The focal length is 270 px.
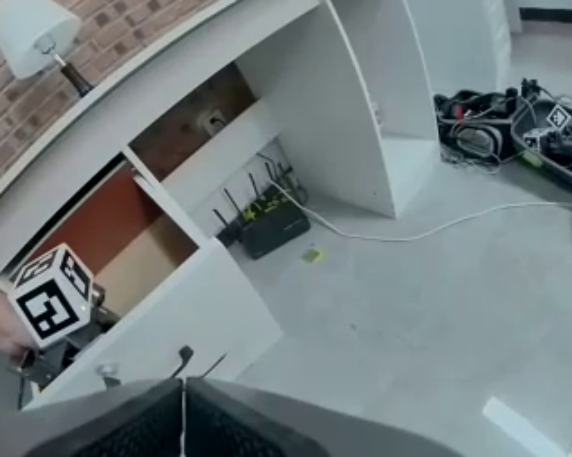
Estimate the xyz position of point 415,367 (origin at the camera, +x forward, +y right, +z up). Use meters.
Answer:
(0.605, 0.317, -0.307)

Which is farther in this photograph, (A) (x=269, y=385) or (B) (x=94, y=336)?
(A) (x=269, y=385)

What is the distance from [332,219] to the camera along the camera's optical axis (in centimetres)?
103.5

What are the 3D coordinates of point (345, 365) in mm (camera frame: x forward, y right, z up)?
(661, 163, -333)

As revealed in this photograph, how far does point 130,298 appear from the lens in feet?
1.247

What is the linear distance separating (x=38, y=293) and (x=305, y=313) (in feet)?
2.339

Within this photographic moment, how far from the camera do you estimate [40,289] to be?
7.09 inches

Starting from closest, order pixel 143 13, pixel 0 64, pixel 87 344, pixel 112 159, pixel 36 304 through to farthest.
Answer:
pixel 36 304 < pixel 87 344 < pixel 112 159 < pixel 0 64 < pixel 143 13

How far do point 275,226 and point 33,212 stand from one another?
32.85 inches

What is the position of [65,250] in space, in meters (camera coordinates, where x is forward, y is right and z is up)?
(0.232, -0.236, -0.021)

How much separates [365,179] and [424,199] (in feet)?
0.728

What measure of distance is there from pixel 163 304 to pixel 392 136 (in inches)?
43.61

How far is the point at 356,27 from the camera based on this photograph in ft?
2.766

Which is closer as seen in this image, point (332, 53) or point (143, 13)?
point (332, 53)

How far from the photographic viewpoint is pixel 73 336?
201 mm

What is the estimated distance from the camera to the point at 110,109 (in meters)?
0.329

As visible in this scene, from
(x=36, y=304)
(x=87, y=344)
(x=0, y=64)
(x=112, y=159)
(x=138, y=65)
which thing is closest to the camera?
(x=36, y=304)

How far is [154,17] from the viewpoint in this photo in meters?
0.751

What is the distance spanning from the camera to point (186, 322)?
229 millimetres

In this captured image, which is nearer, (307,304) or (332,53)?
(332,53)

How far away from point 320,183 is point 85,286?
965 millimetres

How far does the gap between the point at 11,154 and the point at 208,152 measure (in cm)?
66.4

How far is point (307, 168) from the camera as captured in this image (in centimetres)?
109.4
